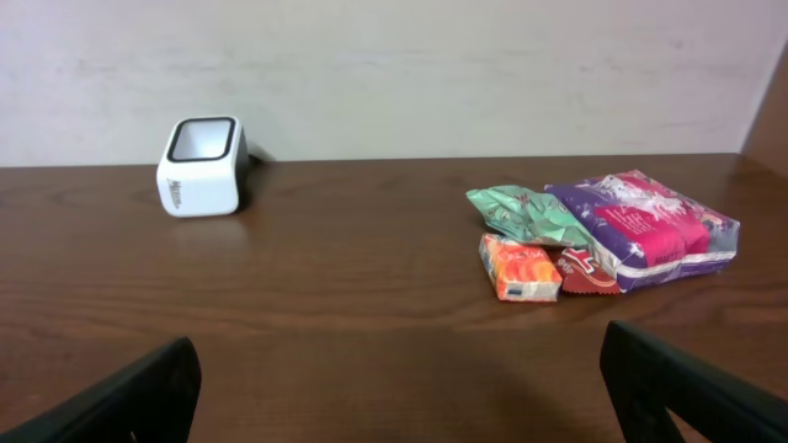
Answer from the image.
Question: To pass between the larger purple packet at 666,239 and the small orange packet at 518,265 without going around either, which side of the small orange packet at 518,265 should the fingers skim past, left or right?
Answer: Right

Question: After turning the image 90 degrees counterclockwise, is the green packet at 523,213 below or above the larger purple packet at 666,239?
Answer: Below

Question: Rotating the image by a half turn, which half holds the small orange packet at 518,265, right or left?
Answer: Left

